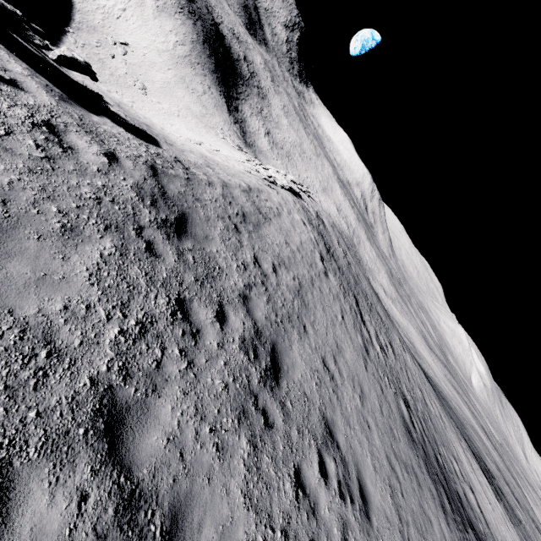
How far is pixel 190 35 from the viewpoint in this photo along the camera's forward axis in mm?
60250

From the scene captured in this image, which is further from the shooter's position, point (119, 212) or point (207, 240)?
point (207, 240)

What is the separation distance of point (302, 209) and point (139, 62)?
170 feet

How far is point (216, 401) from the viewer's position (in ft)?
15.4

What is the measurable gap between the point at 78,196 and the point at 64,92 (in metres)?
4.50

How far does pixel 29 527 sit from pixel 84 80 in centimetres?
1217

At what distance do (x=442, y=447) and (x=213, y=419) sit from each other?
1956 cm

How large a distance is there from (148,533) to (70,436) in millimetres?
1393

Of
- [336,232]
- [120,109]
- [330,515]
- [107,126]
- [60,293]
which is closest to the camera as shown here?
[60,293]

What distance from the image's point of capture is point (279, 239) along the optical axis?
12125 millimetres

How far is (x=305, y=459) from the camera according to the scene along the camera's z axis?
229 inches

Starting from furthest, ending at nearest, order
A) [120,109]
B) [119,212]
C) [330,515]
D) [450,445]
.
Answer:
[450,445], [120,109], [330,515], [119,212]

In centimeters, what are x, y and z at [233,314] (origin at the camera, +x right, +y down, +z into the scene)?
(-87, 103, 637)

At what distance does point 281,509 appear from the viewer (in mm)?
4641

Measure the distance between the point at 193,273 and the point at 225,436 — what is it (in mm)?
3209

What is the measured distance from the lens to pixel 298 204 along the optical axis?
2166 centimetres

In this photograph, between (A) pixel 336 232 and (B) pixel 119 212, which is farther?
(A) pixel 336 232

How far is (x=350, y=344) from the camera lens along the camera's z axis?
41.1ft

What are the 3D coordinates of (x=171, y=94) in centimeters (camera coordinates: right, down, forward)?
(-1853, -3288, 5047)

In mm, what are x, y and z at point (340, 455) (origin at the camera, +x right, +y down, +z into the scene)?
(1809, 4790, 7016)

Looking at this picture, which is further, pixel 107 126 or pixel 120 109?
pixel 120 109

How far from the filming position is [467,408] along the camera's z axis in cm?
6316

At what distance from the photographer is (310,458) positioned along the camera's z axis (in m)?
5.97
